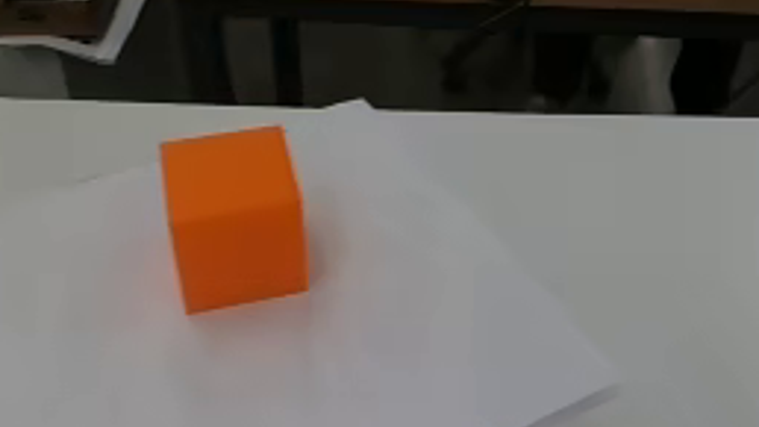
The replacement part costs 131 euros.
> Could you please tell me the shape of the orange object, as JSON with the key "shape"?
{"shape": "cube"}
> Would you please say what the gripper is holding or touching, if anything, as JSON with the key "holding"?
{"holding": null}
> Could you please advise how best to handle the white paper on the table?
Lift it gently by an edge so that it doesn't crease or tear.
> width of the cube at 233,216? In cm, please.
Probably around 5.0cm.
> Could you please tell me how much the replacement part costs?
The replacement part costs 131 euros.
